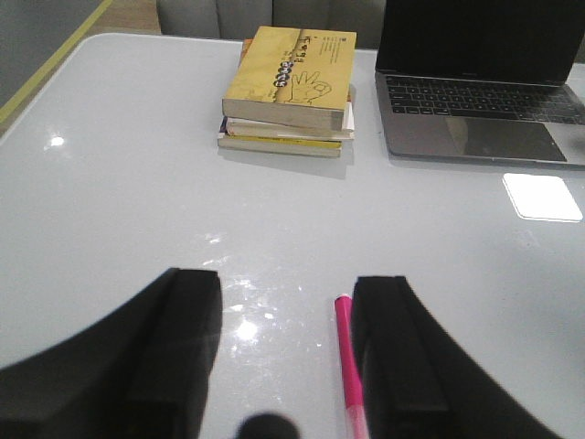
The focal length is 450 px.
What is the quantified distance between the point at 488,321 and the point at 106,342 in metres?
0.389

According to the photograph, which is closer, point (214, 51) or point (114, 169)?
point (114, 169)

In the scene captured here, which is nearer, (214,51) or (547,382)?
(547,382)

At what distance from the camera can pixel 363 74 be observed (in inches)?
28.06

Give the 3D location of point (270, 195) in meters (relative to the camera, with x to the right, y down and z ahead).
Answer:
(-0.026, -0.005, 0.502)

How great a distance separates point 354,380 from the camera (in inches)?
13.50

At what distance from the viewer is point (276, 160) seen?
54.8cm

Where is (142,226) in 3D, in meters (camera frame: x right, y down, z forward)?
(-0.154, 0.028, 0.459)

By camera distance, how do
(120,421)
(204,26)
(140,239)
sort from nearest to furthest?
(120,421) → (140,239) → (204,26)

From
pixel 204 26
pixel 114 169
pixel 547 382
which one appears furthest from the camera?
pixel 204 26

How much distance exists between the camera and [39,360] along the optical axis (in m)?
0.072

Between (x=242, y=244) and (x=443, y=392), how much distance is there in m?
0.382

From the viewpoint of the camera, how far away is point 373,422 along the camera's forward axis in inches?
3.36

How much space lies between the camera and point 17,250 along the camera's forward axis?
1.408 feet

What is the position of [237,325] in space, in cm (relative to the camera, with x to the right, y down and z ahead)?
(-4.8, 10.7, 38.4)

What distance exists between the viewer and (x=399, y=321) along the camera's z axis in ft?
0.309

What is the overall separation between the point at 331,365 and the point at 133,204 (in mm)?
267

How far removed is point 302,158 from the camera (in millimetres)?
554

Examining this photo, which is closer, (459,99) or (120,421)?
(120,421)

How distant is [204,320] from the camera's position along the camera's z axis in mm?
94

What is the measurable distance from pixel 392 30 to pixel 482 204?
309 mm

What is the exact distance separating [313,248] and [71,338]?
0.376m

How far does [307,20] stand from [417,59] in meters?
0.398
